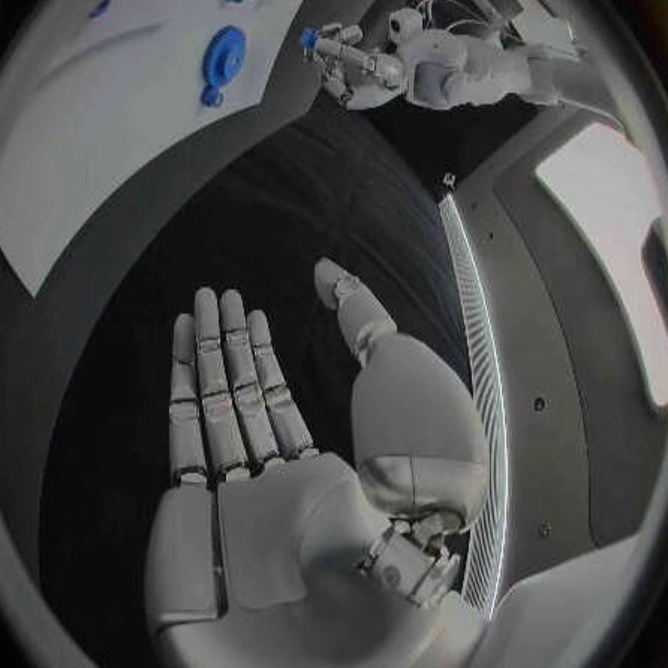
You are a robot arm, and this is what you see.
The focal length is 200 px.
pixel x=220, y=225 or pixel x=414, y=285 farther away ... pixel x=414, y=285
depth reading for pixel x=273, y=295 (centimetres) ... 60
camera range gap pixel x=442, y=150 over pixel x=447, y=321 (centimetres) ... 93
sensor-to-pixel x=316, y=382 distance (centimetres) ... 59
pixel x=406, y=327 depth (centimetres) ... 98
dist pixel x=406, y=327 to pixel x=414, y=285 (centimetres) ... 33
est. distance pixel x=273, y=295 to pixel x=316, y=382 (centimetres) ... 25
